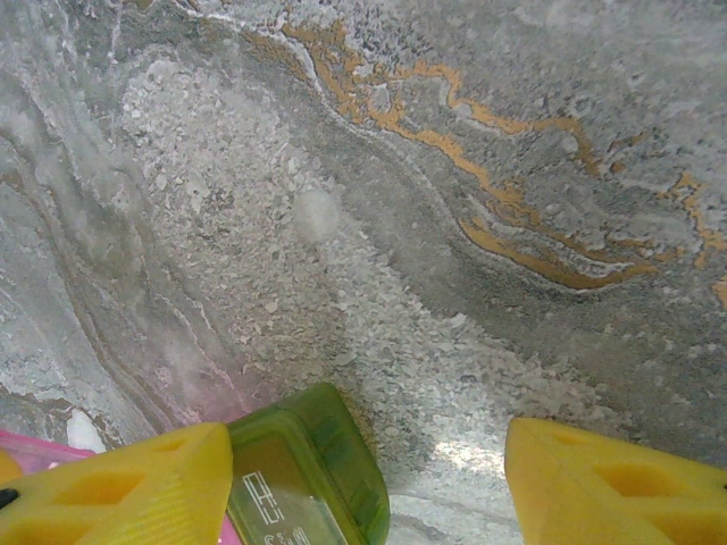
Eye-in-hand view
Can you see whether the point at (x=609, y=158) or the point at (x=382, y=469) is farther from the camera? -> the point at (x=382, y=469)
Which one is farther, camera-wise: the point at (x=215, y=379) or the point at (x=379, y=346)? -> the point at (x=215, y=379)
Is the point at (x=111, y=410) more distant from the camera than 0.08 m? -> yes
